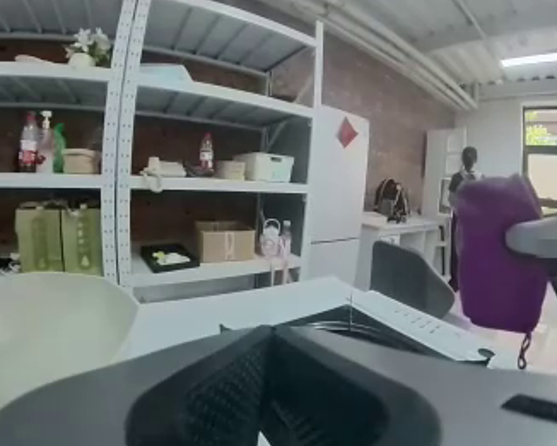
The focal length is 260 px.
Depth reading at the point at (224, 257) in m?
1.30 m
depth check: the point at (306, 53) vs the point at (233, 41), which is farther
the point at (306, 53)
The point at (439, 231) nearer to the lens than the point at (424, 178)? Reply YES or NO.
YES
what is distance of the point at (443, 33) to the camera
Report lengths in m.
2.28 m
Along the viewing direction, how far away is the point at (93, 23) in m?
0.96 m
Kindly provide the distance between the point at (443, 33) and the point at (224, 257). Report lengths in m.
3.37 m
